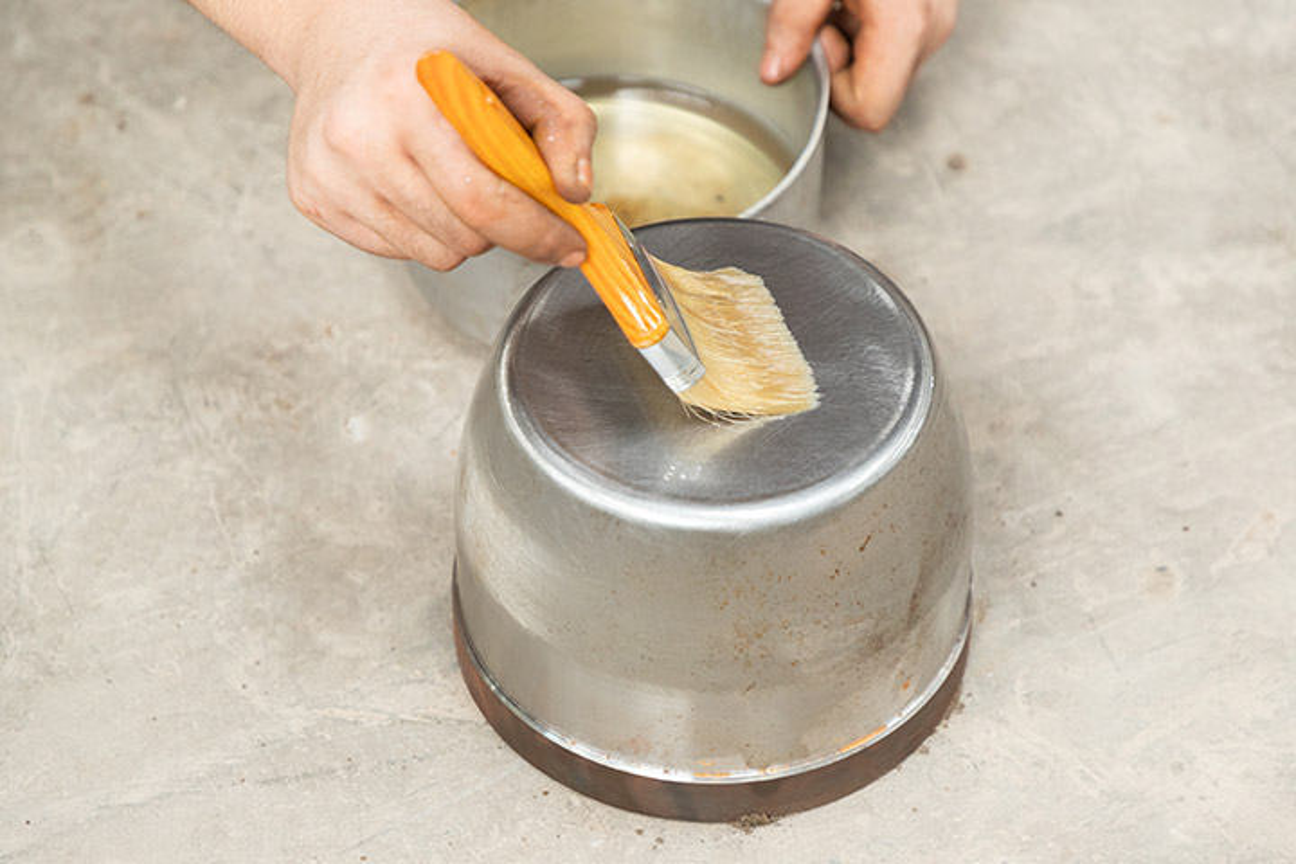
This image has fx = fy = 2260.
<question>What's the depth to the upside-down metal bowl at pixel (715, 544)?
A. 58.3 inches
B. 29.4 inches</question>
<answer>B</answer>
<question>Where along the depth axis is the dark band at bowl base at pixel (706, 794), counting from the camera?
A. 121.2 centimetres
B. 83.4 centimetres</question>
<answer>B</answer>
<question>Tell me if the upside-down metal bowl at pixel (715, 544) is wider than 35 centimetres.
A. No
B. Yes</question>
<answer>A</answer>
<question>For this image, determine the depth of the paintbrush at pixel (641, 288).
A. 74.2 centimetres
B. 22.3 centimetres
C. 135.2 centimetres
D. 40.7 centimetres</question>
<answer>A</answer>
